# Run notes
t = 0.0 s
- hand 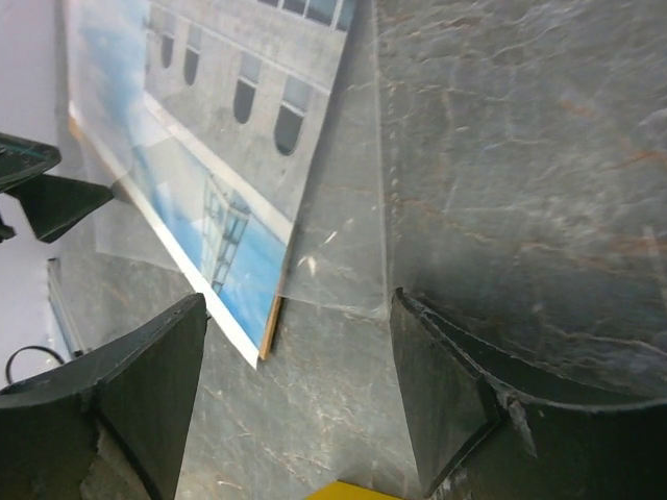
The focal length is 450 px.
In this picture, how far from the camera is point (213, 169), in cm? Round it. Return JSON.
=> {"value_cm": 23}
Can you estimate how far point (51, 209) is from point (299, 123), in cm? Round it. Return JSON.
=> {"value_cm": 31}
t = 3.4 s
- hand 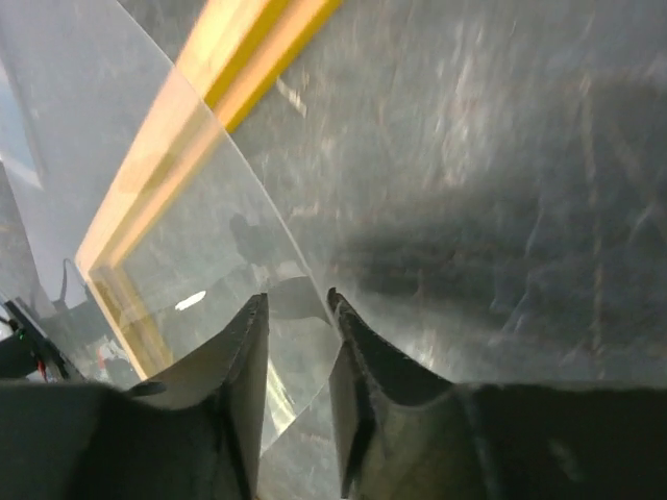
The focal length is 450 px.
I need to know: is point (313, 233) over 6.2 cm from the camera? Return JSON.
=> {"value": true}
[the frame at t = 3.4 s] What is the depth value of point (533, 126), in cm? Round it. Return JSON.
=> {"value_cm": 10}
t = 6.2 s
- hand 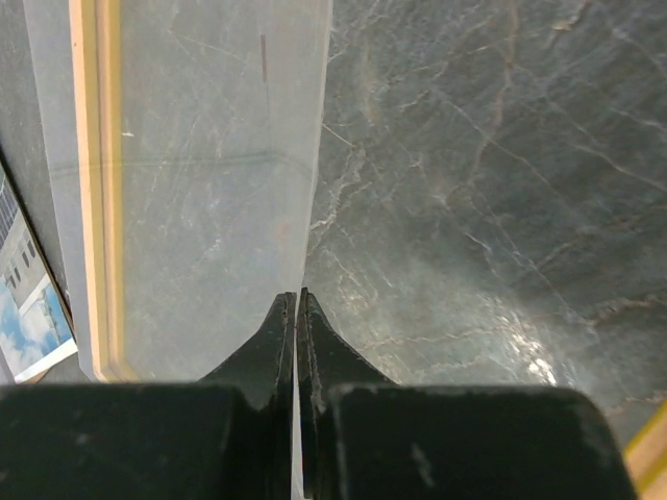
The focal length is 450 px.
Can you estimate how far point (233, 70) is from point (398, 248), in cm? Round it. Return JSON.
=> {"value_cm": 11}
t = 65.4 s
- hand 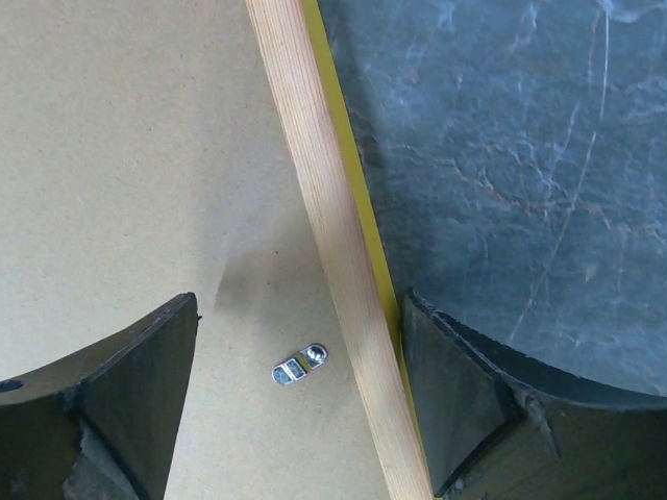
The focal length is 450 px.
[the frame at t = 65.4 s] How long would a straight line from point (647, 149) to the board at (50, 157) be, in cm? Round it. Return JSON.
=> {"value_cm": 20}
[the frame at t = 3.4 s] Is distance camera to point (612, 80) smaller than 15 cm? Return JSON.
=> {"value": true}
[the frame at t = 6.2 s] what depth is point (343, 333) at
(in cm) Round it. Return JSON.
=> {"value_cm": 20}
